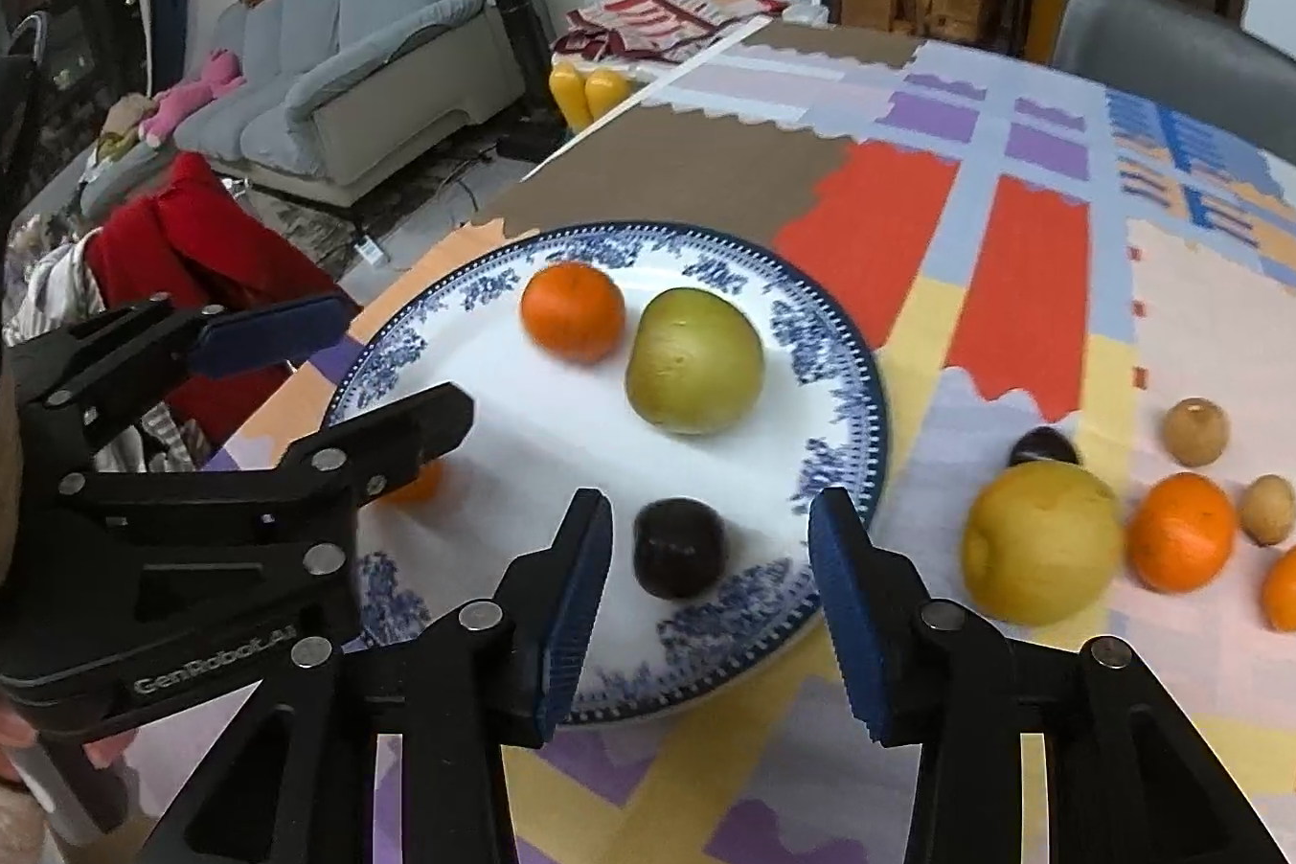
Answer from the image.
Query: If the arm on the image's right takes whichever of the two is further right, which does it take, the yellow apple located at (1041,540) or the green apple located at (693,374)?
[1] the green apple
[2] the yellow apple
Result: [2] the yellow apple
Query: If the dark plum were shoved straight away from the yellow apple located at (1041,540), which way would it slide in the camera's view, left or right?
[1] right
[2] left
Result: [2] left
